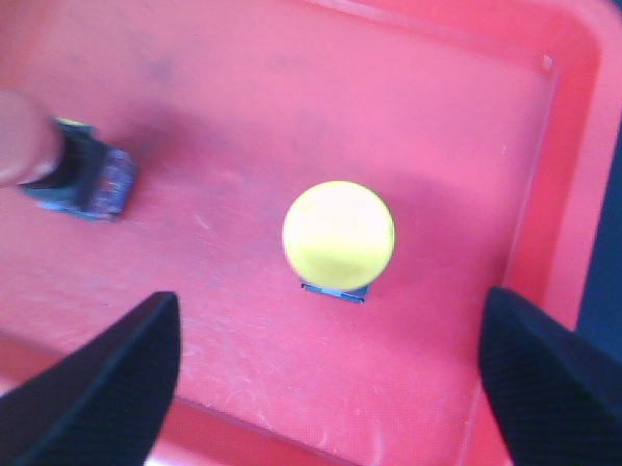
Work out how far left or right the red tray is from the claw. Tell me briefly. Measured sideways from the fingers, the position of the red tray is 6.8 cm right.
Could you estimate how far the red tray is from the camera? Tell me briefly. From where the picture was taken, the red tray is about 27.5 cm away.
